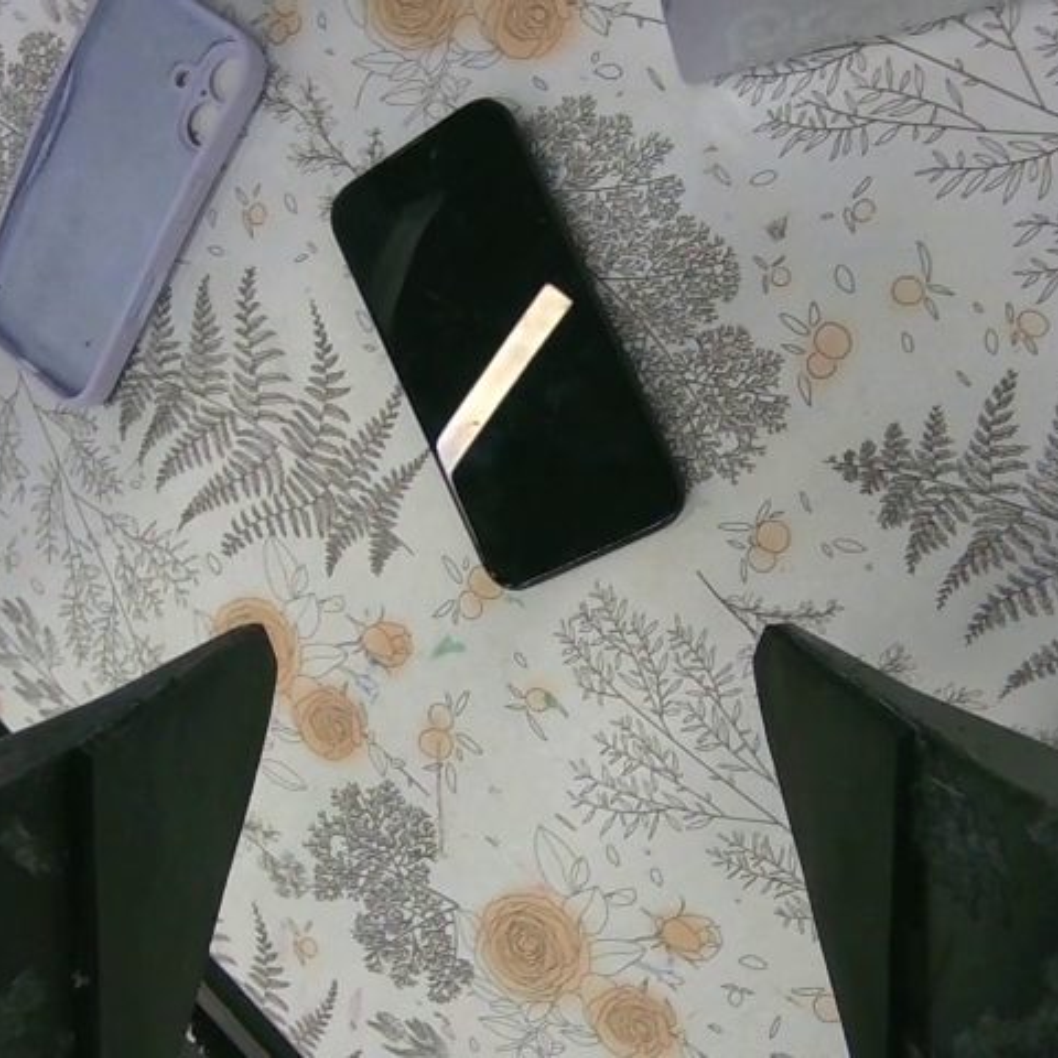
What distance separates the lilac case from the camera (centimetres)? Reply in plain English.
I'd estimate 32.7 cm.
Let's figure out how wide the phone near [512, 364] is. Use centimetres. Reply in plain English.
It measures about 7.0 cm.
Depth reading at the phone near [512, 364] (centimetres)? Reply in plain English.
It's roughly 27.5 cm from the lens.
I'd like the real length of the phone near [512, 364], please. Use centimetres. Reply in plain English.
I'd say 14.5 cm.
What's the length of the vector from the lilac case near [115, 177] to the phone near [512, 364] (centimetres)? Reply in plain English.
About 18.1 cm apart.
